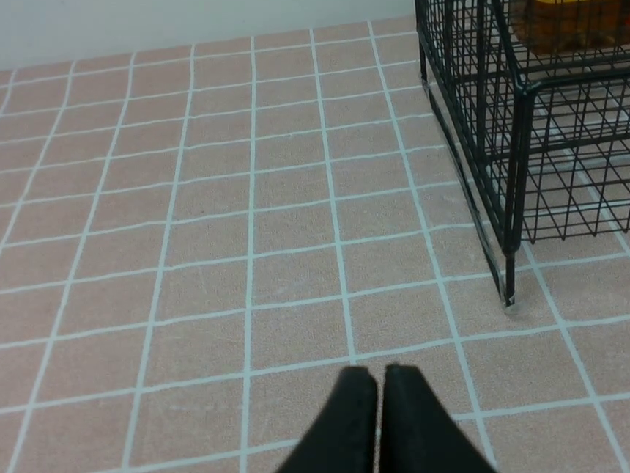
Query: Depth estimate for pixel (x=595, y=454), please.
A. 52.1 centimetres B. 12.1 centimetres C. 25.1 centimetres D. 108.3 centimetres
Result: C
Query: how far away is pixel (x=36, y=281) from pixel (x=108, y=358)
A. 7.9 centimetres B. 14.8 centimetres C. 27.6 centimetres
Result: A
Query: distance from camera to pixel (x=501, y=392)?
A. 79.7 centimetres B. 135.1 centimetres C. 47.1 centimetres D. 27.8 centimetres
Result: D
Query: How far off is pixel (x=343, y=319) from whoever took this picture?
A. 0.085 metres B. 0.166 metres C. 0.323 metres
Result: C
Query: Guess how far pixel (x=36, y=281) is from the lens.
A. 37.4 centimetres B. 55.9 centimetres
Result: A
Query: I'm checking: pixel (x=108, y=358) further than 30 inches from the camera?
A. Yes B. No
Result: B
